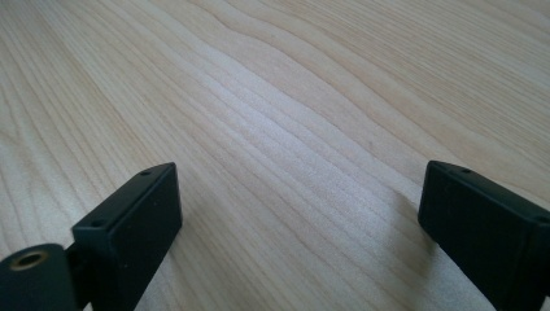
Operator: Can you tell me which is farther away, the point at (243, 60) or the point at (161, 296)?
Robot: The point at (243, 60)
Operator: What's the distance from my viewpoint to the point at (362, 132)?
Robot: Approximately 11.8 centimeters
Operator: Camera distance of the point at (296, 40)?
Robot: Approximately 14.4 centimeters
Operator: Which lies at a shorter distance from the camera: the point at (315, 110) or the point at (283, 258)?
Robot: The point at (283, 258)
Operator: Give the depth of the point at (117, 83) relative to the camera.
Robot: Approximately 13.1 centimeters
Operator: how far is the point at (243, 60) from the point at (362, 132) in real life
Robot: Approximately 6.7 centimeters
